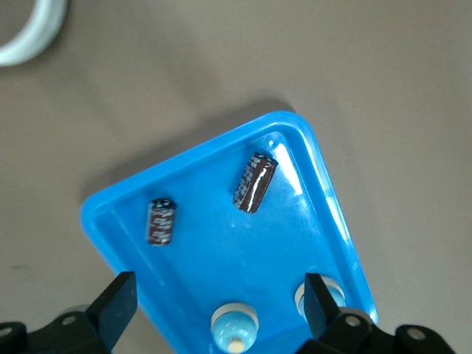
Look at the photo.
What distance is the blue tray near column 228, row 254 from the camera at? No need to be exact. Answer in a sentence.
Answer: The blue tray near column 228, row 254 sits 36 centimeters from the camera.
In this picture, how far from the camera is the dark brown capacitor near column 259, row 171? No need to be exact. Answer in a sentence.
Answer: From the lens, the dark brown capacitor near column 259, row 171 is about 29 centimeters away.
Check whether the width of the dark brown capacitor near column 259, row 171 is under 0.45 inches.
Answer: no
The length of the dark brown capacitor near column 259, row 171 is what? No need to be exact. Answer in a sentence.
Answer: In the real world, the longest dimension of the dark brown capacitor near column 259, row 171 is about 6 centimeters.
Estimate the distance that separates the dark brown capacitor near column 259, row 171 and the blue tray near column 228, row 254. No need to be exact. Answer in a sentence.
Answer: The Euclidean distance from the dark brown capacitor near column 259, row 171 to the blue tray near column 228, row 254 measures 13 centimeters.
